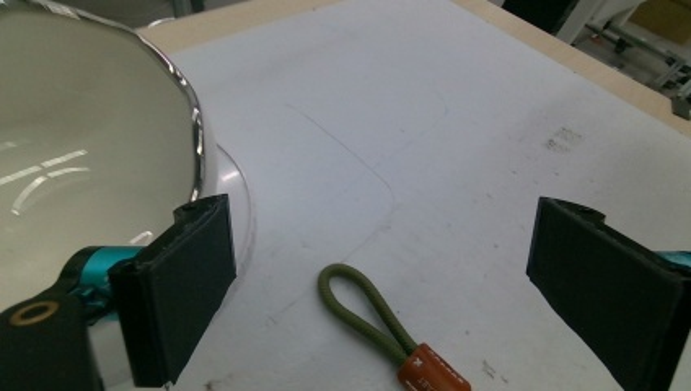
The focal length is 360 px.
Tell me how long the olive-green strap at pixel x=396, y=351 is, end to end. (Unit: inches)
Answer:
Roughly 2.6 inches.
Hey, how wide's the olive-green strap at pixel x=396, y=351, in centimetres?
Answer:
Roughly 2.3 centimetres.
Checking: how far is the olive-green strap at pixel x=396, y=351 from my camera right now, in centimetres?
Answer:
Roughly 18.4 centimetres.
